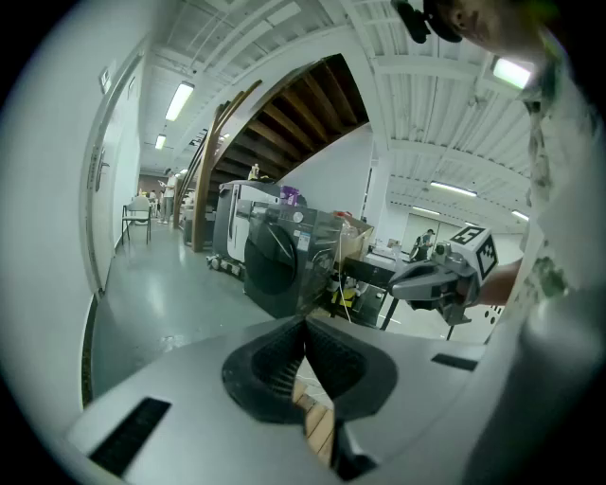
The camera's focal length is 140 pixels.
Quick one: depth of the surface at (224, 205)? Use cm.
144.1 cm.
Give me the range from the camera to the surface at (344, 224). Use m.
1.305 m.
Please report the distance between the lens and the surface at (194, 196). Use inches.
79.9 in.
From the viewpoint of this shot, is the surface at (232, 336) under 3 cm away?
Nope.
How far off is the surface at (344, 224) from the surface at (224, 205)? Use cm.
128.3 cm.
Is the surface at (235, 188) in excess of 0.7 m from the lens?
Yep.
